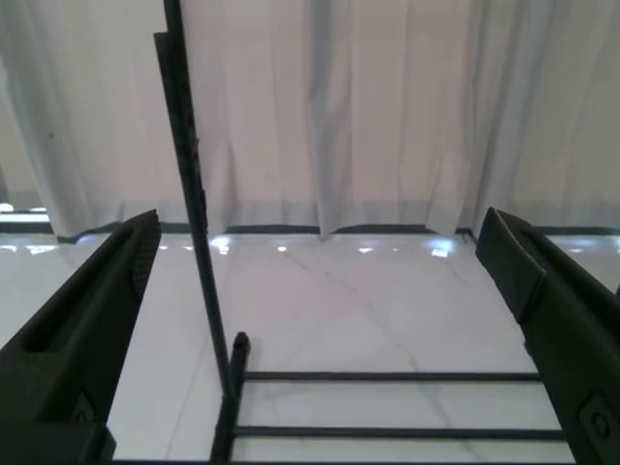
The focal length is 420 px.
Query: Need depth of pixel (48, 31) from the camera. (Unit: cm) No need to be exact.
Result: 120
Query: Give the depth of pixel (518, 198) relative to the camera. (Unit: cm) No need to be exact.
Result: 145
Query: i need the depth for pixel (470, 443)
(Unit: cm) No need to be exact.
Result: 82
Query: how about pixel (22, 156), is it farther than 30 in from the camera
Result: yes
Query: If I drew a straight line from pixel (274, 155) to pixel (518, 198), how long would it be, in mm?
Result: 840
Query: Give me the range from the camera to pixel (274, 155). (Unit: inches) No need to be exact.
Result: 56
